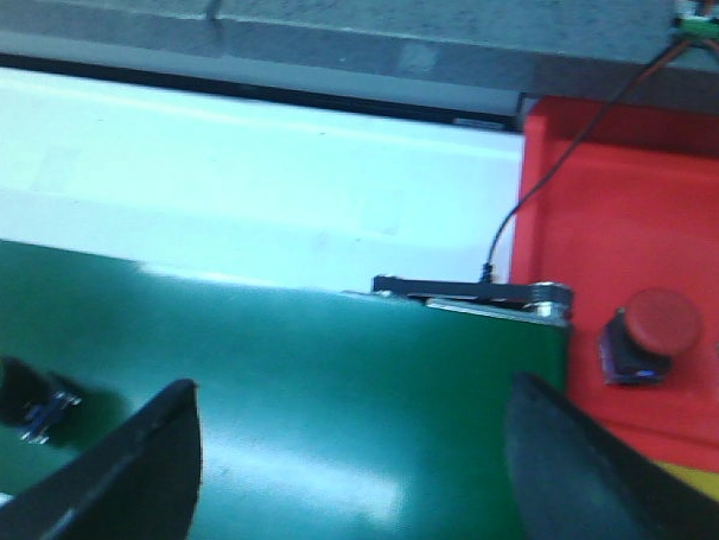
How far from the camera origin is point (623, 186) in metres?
0.43

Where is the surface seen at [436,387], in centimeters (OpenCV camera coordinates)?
(4.1, 6.3, 31.3)

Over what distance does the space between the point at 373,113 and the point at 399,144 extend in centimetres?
4.0

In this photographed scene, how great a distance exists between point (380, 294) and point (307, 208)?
14.0 cm

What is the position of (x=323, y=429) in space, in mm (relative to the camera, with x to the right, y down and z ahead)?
(-19, 84, 310)

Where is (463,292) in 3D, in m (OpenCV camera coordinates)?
(0.061, 0.013, 0.343)

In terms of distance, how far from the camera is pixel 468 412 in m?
0.31

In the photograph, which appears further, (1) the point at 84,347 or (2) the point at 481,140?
(2) the point at 481,140

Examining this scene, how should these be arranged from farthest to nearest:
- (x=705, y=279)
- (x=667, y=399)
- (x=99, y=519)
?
(x=705, y=279) → (x=667, y=399) → (x=99, y=519)

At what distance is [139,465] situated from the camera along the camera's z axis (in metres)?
0.08

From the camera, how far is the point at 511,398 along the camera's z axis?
0.365ft

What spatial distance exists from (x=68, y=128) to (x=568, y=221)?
16.69 inches

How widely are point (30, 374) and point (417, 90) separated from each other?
32.5 cm

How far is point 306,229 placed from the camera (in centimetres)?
44.4

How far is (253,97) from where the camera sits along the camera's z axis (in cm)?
50.5

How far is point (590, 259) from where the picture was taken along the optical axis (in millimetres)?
408

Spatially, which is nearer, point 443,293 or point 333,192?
point 443,293

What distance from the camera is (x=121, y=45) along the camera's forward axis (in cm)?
48.1

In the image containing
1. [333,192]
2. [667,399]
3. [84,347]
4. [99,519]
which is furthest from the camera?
[333,192]

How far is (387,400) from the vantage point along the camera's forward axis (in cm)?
31.3

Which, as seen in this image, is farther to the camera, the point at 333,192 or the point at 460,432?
the point at 333,192

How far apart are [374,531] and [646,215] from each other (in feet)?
0.94

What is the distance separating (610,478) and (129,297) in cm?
32.2
